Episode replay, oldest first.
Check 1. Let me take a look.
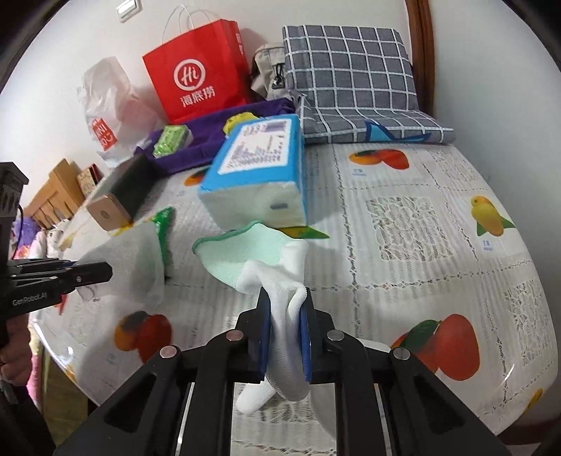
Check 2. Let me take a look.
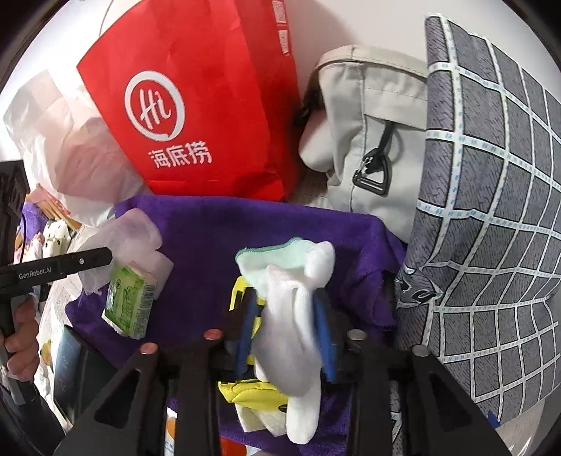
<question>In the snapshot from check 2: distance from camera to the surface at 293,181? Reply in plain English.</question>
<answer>It's roughly 9.5 inches from the lens.</answer>
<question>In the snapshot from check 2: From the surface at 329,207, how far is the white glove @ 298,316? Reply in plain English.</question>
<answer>Approximately 6.6 inches.</answer>
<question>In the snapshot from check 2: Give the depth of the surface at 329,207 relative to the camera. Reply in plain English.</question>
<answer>I'd say 9.7 inches.</answer>
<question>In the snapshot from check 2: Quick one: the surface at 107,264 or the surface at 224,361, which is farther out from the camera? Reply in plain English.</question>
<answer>The surface at 107,264 is farther.</answer>
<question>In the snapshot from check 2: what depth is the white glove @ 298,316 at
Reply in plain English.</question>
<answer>Roughly 4.0 inches.</answer>
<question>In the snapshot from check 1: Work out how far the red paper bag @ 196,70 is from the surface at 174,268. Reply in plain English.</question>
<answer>Around 18.1 inches, point to point.</answer>
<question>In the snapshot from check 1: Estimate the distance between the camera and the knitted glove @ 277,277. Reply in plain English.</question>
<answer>Roughly 4.5 inches from the viewpoint.</answer>
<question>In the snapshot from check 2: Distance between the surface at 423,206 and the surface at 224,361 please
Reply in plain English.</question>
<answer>About 4.9 inches, straight-line.</answer>
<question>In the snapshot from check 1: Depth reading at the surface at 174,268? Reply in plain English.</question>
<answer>7.7 inches from the camera.</answer>
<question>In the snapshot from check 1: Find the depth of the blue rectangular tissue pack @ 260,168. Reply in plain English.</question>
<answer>It's 6.9 inches away.</answer>
